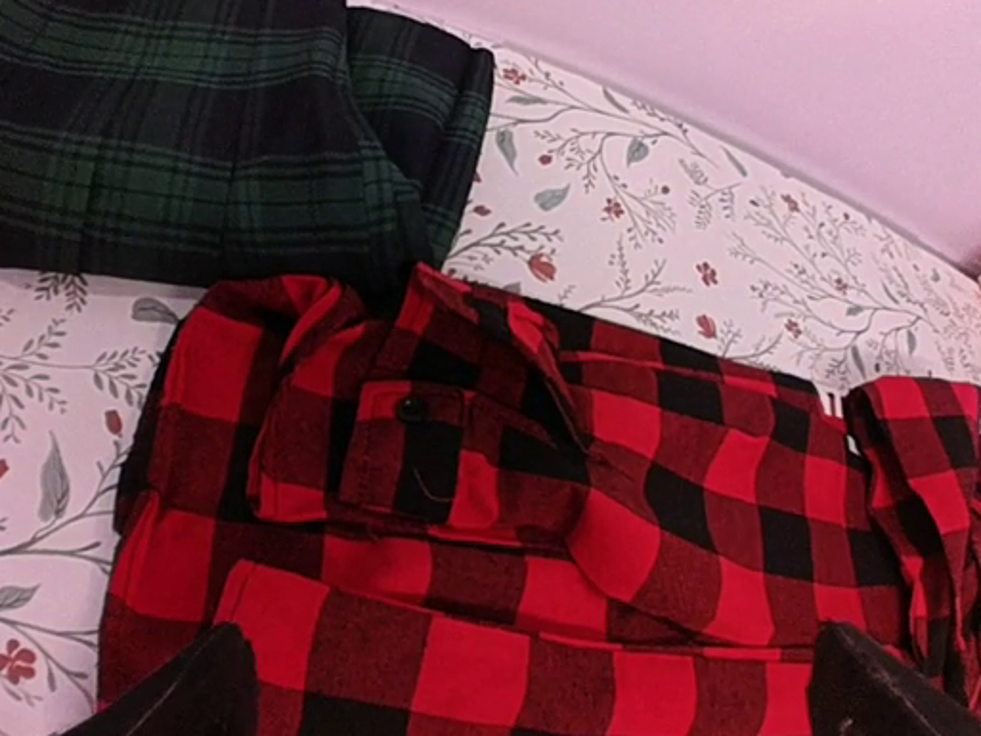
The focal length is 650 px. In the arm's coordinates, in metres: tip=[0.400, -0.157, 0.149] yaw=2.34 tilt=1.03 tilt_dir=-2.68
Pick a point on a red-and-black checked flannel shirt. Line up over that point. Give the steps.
Red-and-black checked flannel shirt: pixel (530, 551)
Spot straight below the gripper: (362, 663)
Error right in the picture ≈ 0.066 m
Error up in the picture ≈ 0.048 m
Picture right, in the arm's axes = (cos(yaw), sin(yaw)) = (cos(2.34), sin(2.34)) = (-0.696, 0.718)
Picture up, in the arm's axes = (-sin(yaw), cos(yaw)) = (-0.718, -0.696)
Move = error right × picture right + error up × picture up = 0.066 × (-0.696, 0.718) + 0.048 × (-0.718, -0.696) = (-0.080, 0.014) m
Target = tip + move = (0.400, -0.157) + (-0.080, 0.014) = (0.320, -0.143) m
Length of the move = √((-0.080)² + 0.014²) = 0.081 m
Lined up before moving (within 0.02 m)? 0.081 ≥ 0.02, so no
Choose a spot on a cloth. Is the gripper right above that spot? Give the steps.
Cloth: pixel (169, 108)
Spot straight below the gripper: (362, 663)
Error right in the picture ≈ -0.110 m
Error up in the picture ≈ 0.185 m
Picture right, in the arm's axes = (cos(yaw), sin(yaw)) = (cos(2.34), sin(2.34)) = (-0.696, 0.718)
Picture up, in the arm's axes = (-sin(yaw), cos(yaw)) = (-0.718, -0.696)
Move = error right × picture right + error up × picture up = -0.110 × (-0.696, 0.718) + 0.185 × (-0.718, -0.696) = (-0.056, -0.208) m
Target = tip + move = (0.400, -0.157) + (-0.056, -0.208) = (0.344, -0.365) m
Length of the move = √((-0.056)² + (-0.208)²) = 0.215 m
Lined up (within 0.02 m)? 0.215 ≥ 0.02, so no
